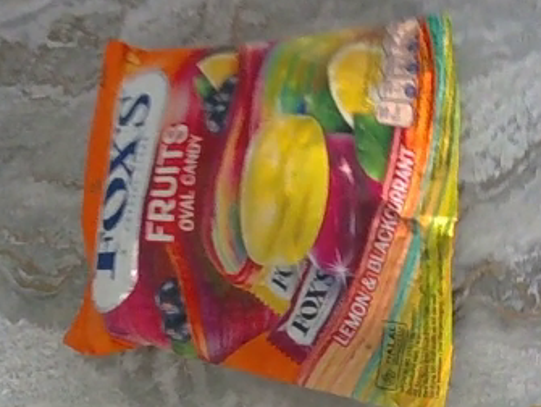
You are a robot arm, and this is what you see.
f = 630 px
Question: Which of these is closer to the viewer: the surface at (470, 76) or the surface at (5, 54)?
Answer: The surface at (470, 76).

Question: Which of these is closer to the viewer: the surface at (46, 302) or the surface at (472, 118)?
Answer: The surface at (472, 118).

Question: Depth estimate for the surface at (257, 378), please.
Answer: 239 mm.

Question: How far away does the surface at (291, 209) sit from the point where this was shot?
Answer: 213 mm.

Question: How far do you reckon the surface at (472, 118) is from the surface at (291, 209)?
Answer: 72 mm.

